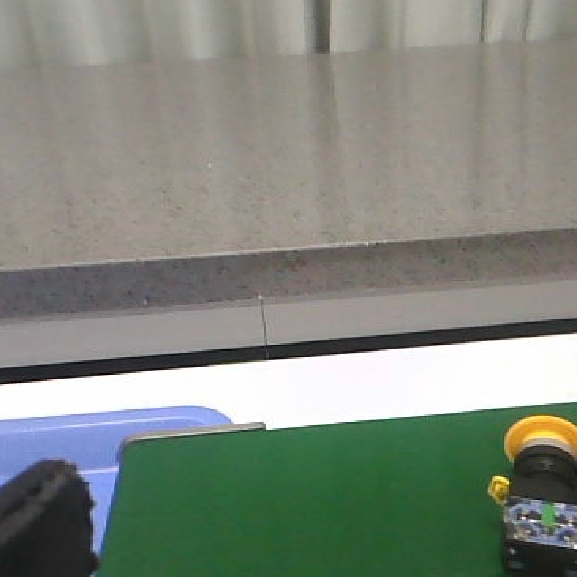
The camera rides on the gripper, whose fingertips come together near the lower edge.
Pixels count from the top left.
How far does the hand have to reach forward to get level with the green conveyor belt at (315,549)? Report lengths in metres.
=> Close to 0.201 m.
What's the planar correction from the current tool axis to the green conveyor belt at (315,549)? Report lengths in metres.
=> Move the gripper 0.008 m to the left and 0.147 m down.
